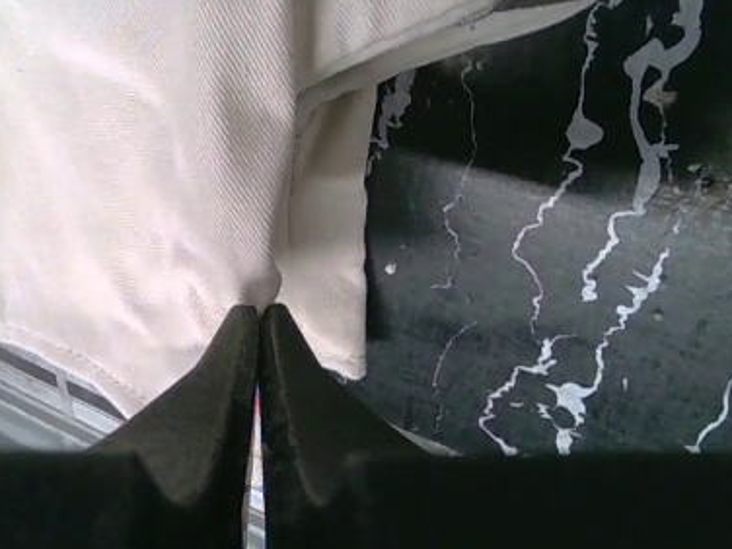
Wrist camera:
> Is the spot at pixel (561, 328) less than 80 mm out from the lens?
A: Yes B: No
B
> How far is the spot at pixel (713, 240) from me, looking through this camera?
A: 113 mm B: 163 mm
B
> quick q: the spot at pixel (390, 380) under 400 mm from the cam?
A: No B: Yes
B
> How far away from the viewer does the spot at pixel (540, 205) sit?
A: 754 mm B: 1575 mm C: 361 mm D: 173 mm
D
